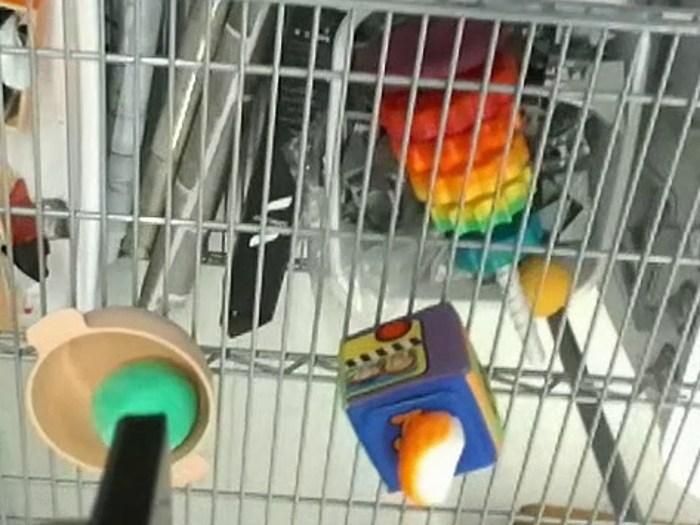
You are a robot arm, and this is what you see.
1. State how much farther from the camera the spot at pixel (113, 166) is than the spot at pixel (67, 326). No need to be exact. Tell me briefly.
Looks like 429 millimeters.
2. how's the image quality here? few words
Bright but soft and slightly blurry
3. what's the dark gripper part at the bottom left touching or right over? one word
Ball
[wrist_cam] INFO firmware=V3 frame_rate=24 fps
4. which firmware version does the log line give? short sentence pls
The firmware version is V3.
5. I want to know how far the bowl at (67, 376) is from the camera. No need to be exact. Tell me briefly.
Roughly 701 millimeters.
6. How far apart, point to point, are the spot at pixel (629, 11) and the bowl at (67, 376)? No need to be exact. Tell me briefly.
415 millimeters
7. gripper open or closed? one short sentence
Can't tell, since only one dark finger-like part is visible.
